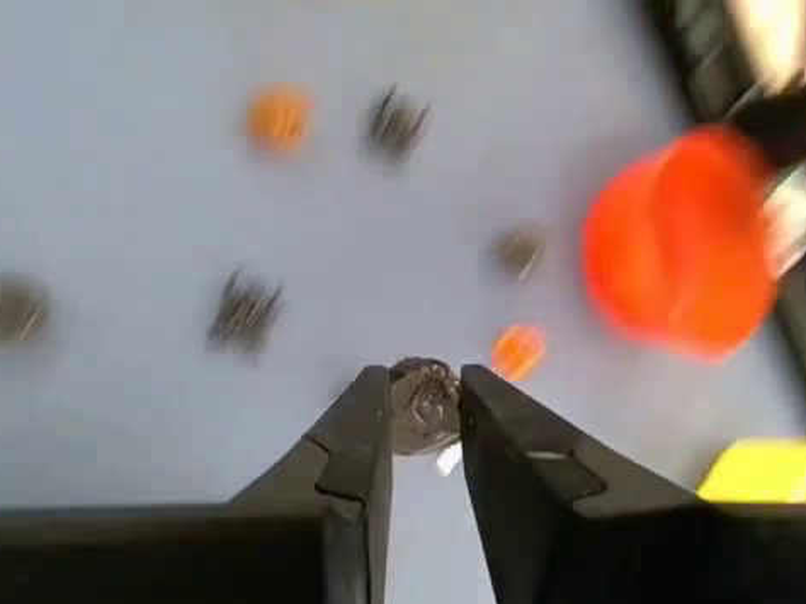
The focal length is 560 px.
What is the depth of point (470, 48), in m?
0.281
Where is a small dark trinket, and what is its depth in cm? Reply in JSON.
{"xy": [250, 305], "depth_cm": 22.5}
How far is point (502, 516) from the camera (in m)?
0.080
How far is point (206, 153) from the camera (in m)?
0.220
